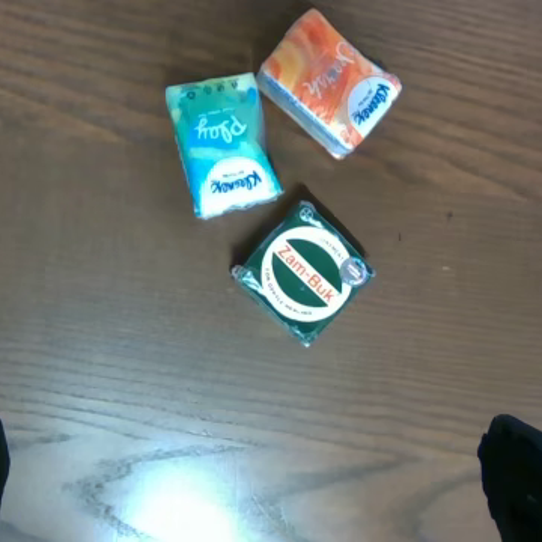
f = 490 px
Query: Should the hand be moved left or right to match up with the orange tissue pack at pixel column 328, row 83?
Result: right
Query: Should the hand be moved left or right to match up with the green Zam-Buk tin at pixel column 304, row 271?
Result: right
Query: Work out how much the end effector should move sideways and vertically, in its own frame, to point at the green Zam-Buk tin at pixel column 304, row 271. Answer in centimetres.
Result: 3.7 centimetres right, 5.5 centimetres down
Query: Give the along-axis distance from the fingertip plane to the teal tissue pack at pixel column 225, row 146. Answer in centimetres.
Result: 20.6 centimetres
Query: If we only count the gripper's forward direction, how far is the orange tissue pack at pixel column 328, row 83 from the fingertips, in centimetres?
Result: 23.4 centimetres
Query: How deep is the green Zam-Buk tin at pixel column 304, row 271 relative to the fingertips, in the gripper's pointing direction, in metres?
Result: 0.190 metres
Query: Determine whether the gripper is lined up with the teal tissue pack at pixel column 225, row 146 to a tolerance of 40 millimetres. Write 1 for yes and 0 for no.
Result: 1
